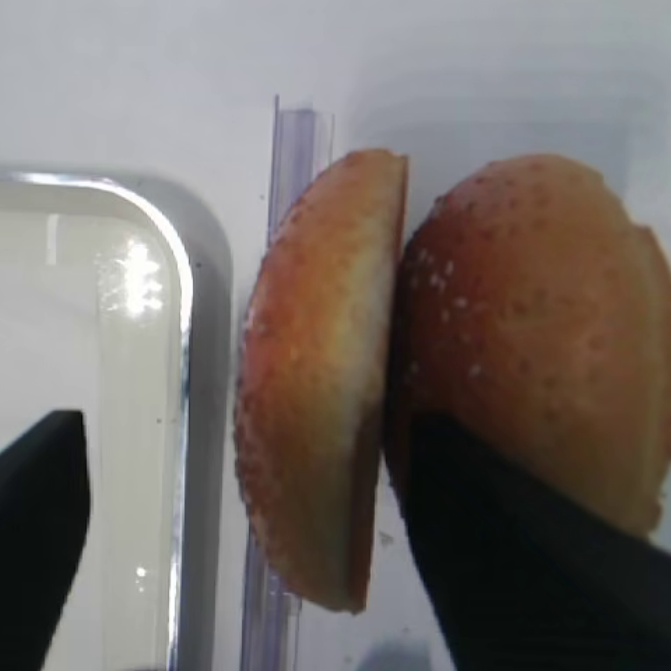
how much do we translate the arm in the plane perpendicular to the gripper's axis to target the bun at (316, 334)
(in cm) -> right by 1.1 centimetres and up by 2.7 centimetres
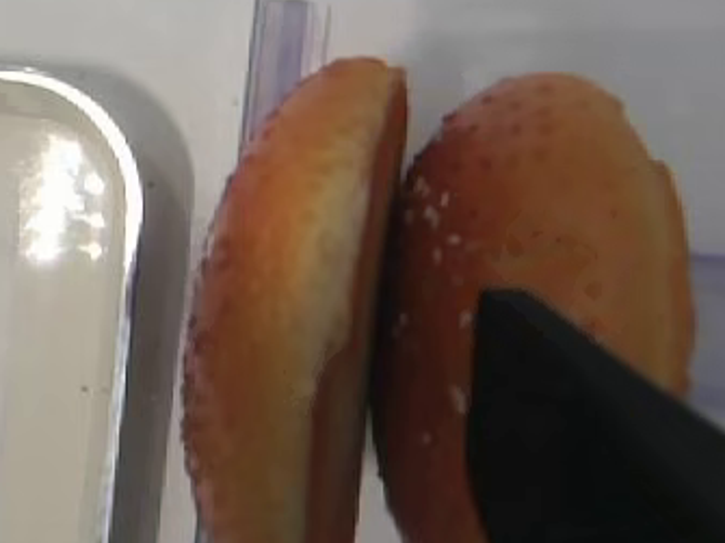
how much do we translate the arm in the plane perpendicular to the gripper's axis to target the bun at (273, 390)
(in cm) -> right by 0.8 centimetres and down by 1.5 centimetres
